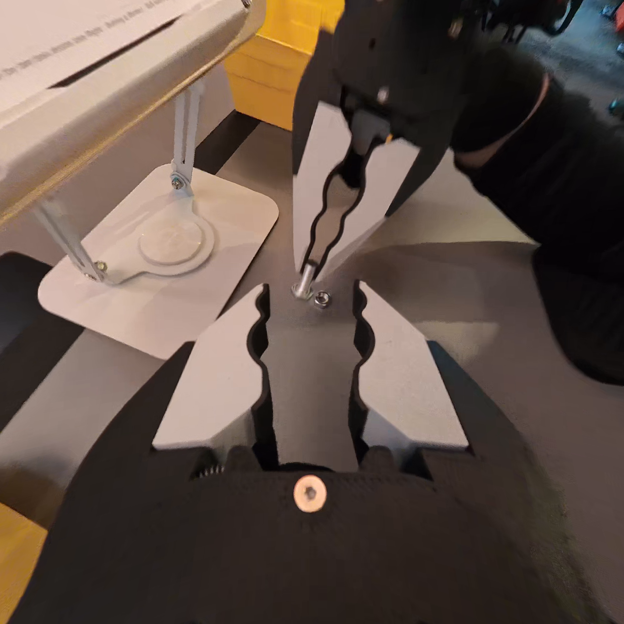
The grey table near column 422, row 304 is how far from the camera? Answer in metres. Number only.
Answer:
0.302
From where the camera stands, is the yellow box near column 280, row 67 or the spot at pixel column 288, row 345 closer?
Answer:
spot at pixel column 288, row 345
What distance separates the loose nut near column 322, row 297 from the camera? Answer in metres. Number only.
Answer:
0.288
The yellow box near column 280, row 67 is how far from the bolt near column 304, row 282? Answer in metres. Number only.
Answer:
0.307
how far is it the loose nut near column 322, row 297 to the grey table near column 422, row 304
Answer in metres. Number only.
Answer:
0.117
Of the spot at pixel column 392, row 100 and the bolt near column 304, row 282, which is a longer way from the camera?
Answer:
bolt near column 304, row 282
